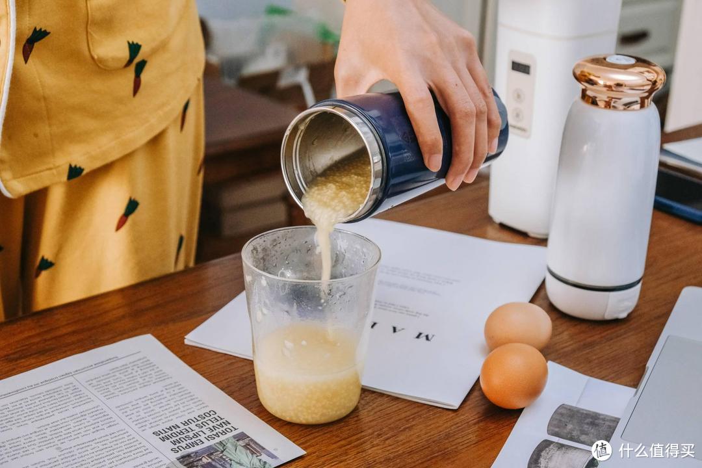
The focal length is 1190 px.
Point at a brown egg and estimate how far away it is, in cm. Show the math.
Position in the image: (514, 376)
Edge pixels: (485, 395), (543, 355)
Span in the image = √((543 - 485)² + (395 - 355)²) = 70 px
Actual span ≈ 4.7 cm
Depth = focal length · actual span / span in the image = 1190 · 4.7 / 70 = 79.9 cm
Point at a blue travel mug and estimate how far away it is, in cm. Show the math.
Position in the image: (371, 139)
Edge pixels: (281, 149), (504, 147)
Span in the image = √((504 - 281)² + (149 - 147)²) = 223 px
Actual span ≈ 15.5 cm
Depth = focal length · actual span / span in the image = 1190 · 15.5 / 223 = 82.7 cm
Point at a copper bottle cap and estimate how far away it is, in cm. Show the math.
Position in the image: (619, 81)
Edge pixels: (575, 78), (663, 83)
Span in the image = √((663 - 575)² + (83 - 78)²) = 88 px
Actual span ≈ 6.4 cm
Depth = focal length · actual span / span in the image = 1190 · 6.4 / 88 = 86.5 cm
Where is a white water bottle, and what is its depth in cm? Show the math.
Position in the image: (605, 189)
Edge pixels: (588, 318), (622, 56)
Span in the image = √((622 - 588)² + (318 - 56)²) = 264 px
Actual span ≈ 19.6 cm
Depth = focal length · actual span / span in the image = 1190 · 19.6 / 264 = 88.3 cm
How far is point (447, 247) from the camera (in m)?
1.036
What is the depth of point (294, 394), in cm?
78.7
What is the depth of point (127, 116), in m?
1.006
